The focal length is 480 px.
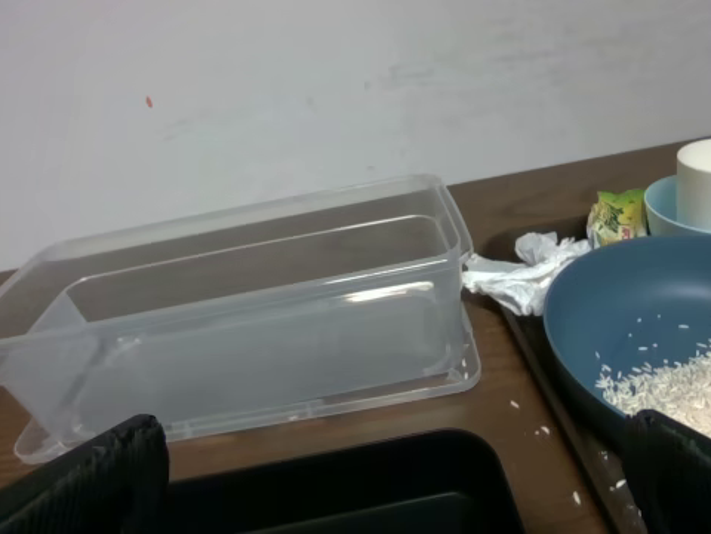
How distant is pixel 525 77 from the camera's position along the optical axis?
0.556 m

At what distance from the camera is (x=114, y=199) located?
60.2 cm

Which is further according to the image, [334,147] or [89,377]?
[334,147]

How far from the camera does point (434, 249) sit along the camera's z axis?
0.379 meters

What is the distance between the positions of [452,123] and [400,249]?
241mm

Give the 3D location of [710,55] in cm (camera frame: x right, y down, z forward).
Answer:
(43.6, -26.0, 55.5)

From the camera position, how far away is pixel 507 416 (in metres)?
0.293

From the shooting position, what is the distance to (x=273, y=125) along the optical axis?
0.568 metres

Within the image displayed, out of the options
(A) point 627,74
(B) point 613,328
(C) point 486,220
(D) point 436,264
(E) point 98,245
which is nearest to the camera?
(D) point 436,264

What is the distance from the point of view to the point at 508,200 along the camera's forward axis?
1.798ft

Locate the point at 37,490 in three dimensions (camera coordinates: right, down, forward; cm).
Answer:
(-4.5, 3.2, 7.1)

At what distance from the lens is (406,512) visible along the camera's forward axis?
0.834 feet

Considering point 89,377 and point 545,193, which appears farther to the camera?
point 545,193

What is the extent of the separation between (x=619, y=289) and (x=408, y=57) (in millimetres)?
352

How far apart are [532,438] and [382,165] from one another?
0.400 m

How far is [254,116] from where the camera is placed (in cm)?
56.3

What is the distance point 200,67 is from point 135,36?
6.9 centimetres

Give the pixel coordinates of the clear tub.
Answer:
(234,321)
